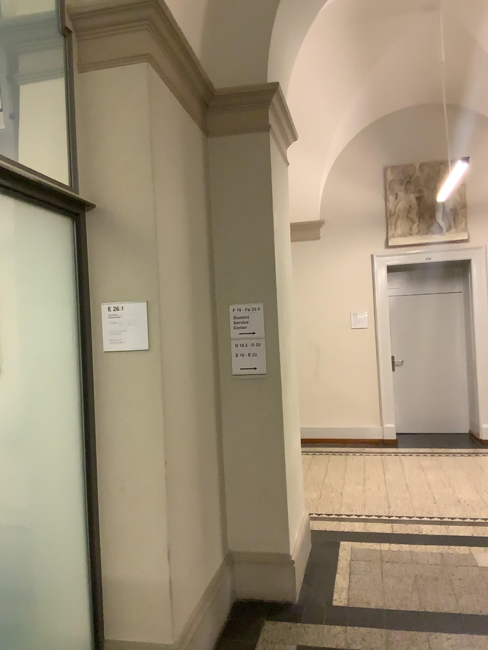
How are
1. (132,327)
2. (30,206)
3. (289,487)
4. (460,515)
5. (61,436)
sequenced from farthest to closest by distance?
(460,515), (289,487), (132,327), (61,436), (30,206)

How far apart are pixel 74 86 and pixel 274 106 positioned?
1.39m

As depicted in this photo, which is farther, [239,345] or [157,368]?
[239,345]

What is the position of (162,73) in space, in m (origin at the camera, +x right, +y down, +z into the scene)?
(-0.37, -1.14, 2.51)

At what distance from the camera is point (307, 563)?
359 centimetres

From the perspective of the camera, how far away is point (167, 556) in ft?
7.60

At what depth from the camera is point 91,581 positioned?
239cm

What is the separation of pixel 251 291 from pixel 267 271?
0.15 m

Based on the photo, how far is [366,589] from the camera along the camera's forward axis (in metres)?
3.21

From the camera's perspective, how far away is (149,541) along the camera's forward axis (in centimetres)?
232

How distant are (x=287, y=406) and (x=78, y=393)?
1.39 metres

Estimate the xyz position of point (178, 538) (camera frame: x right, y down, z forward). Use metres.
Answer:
(-0.29, 0.99, 2.42)

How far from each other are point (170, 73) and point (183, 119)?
0.24 meters

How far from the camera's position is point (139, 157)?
2350mm

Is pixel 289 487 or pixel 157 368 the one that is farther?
pixel 289 487

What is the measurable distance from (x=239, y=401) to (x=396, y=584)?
146cm

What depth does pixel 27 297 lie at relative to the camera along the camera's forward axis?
1981mm

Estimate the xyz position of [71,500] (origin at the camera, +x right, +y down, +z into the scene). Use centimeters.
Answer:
(-71, 76, 225)

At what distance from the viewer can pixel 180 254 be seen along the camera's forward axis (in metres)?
2.64

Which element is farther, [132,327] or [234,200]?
[234,200]

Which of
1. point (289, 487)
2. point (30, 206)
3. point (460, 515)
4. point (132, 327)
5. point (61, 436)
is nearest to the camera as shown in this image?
point (30, 206)

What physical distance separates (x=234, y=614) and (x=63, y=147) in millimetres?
2601

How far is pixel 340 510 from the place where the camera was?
455 cm
